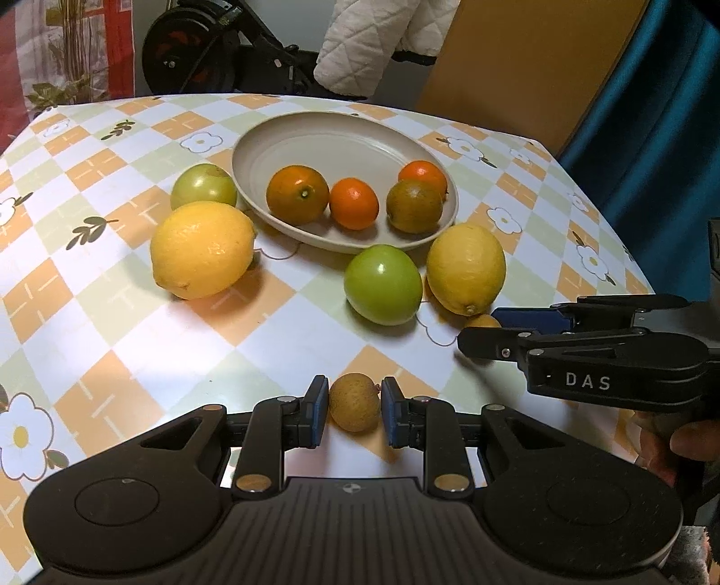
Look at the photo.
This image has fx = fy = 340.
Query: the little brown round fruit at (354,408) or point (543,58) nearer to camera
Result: the little brown round fruit at (354,408)
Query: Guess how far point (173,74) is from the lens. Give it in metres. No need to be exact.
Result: 0.90 metres
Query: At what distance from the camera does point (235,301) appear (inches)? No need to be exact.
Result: 8 inches
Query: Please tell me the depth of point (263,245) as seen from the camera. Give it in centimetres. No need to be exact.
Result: 23 centimetres
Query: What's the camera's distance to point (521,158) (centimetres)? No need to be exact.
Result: 45 centimetres
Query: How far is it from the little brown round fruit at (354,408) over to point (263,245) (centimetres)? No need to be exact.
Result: 14 centimetres
